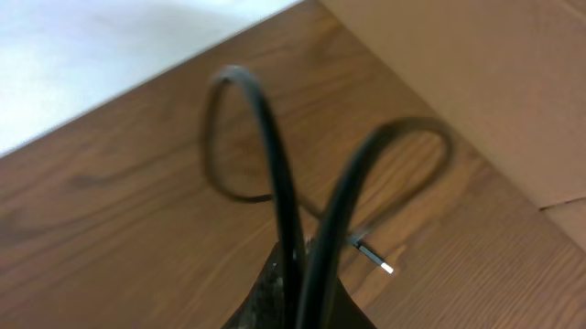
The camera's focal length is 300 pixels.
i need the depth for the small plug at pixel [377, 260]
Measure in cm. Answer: 30.4
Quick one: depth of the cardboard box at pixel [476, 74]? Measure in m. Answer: 0.307
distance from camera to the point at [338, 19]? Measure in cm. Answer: 41.7
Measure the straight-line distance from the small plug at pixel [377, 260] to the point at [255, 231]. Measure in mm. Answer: 129
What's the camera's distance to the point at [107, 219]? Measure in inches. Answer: 11.6
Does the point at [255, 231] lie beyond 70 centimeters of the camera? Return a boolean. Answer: false
